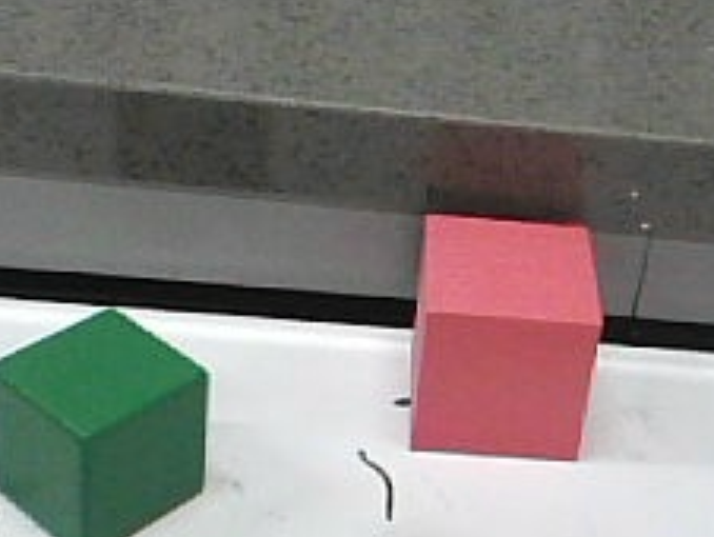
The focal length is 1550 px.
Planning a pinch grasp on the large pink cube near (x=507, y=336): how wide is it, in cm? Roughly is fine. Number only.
6
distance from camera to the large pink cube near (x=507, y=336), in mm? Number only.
514
